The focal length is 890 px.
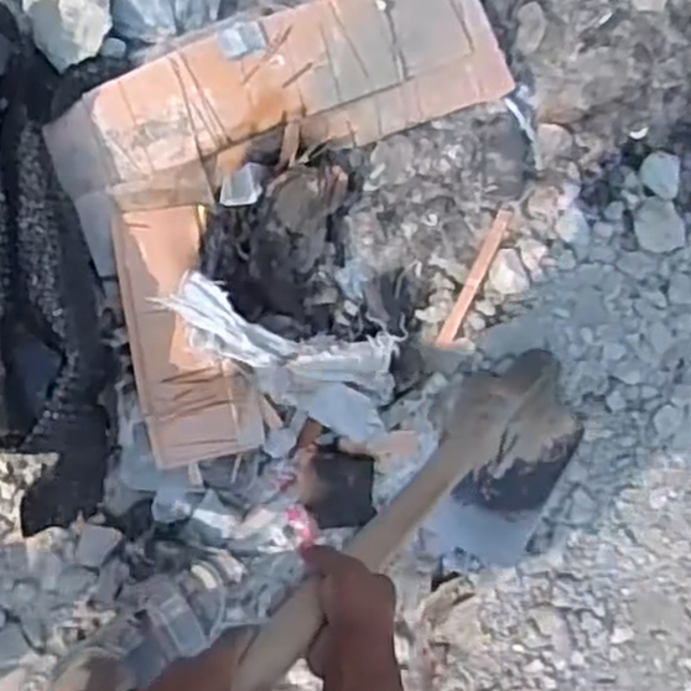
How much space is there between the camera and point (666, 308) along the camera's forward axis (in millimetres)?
1267

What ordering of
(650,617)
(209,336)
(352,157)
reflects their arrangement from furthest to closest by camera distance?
(650,617) → (352,157) → (209,336)

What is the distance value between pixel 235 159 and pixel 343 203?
168 mm

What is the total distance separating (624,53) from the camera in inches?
49.42

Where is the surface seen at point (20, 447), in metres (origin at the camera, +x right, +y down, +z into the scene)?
(-0.341, 0.107, 0.922)

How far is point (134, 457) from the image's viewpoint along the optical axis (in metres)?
1.102

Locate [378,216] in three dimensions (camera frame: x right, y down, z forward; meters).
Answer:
(0.043, -0.173, 1.204)

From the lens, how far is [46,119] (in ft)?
3.405

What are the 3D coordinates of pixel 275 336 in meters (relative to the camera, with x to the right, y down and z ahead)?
(-0.084, -0.011, 1.070)

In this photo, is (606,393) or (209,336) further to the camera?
(606,393)

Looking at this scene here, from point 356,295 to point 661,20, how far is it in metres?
0.581

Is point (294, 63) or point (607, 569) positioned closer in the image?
point (294, 63)

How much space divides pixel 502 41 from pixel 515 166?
0.623 ft

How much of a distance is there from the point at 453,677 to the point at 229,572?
360 mm

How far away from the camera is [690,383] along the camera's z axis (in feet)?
4.270

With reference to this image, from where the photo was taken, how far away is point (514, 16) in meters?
1.245

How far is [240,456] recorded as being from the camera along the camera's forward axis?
114.5cm

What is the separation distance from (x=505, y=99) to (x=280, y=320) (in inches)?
17.25

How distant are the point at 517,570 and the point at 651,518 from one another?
0.702ft

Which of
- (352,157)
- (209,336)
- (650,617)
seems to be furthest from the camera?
(650,617)

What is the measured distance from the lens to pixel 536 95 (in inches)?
50.03

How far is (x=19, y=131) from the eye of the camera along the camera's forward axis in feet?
3.176
